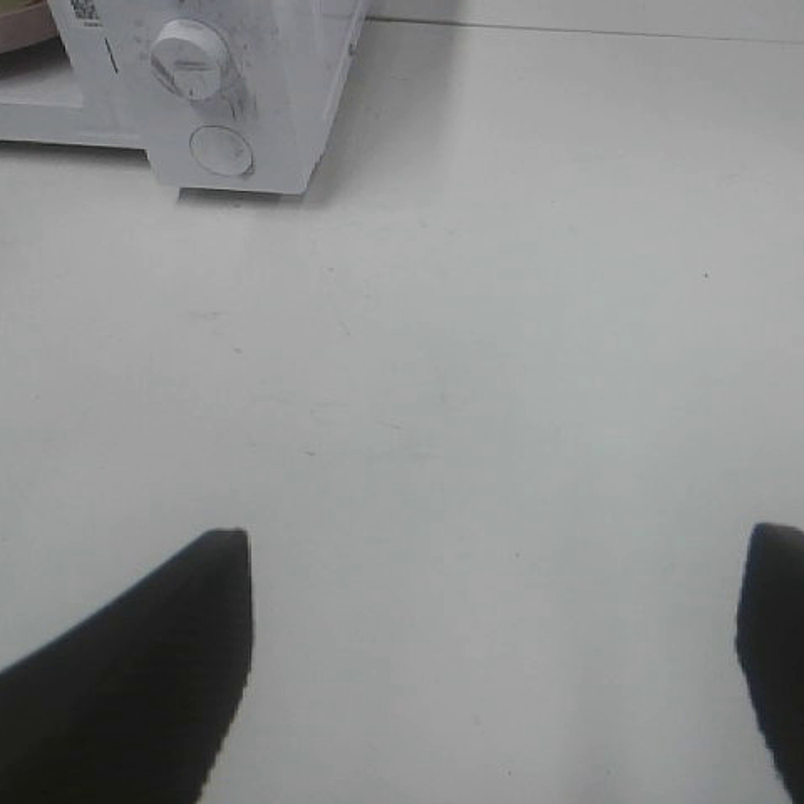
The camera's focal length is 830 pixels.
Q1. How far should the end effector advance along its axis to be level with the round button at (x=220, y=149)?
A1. 41.1 centimeters

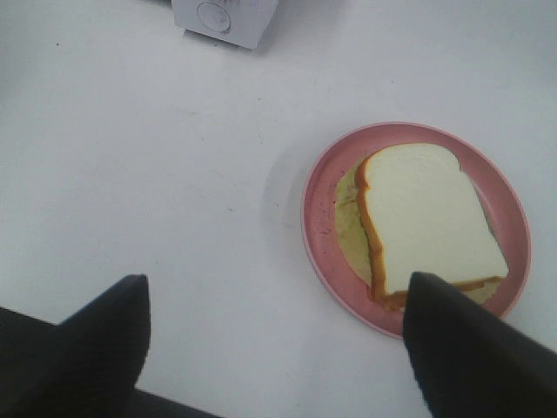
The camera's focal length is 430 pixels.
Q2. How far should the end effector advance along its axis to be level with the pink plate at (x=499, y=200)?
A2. 28.3 centimeters

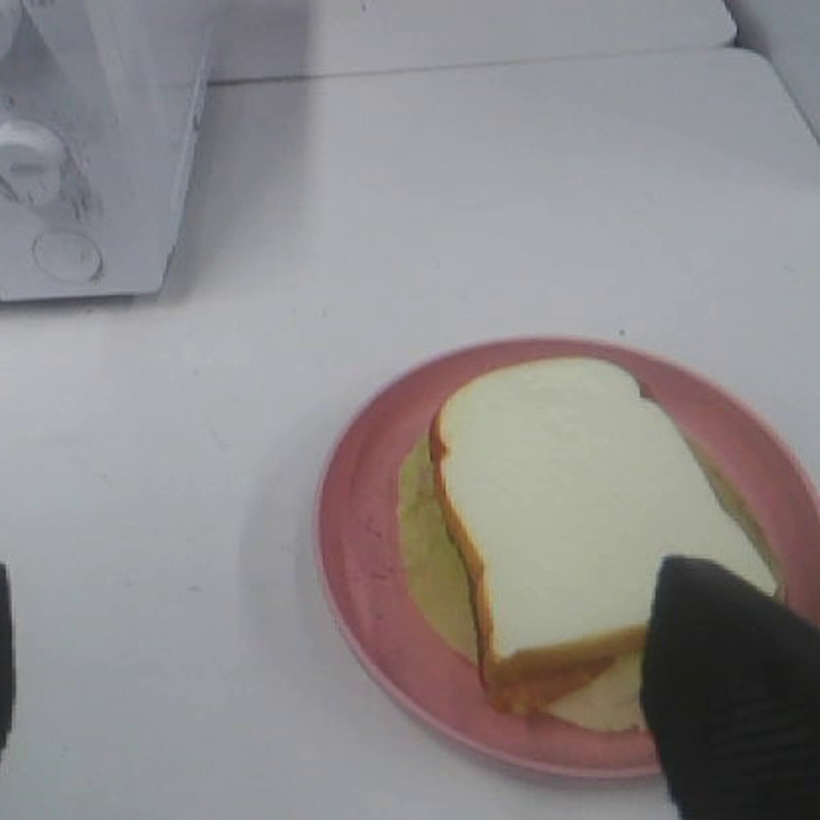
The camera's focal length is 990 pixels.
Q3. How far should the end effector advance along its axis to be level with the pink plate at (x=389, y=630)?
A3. 24.0 centimeters

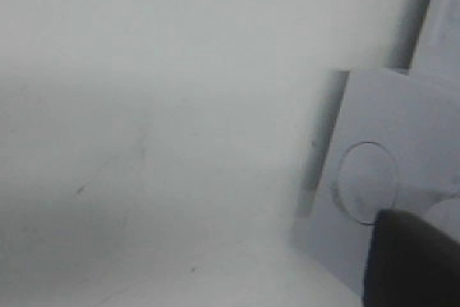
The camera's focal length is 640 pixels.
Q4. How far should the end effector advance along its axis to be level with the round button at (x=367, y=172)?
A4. 14.7 centimeters

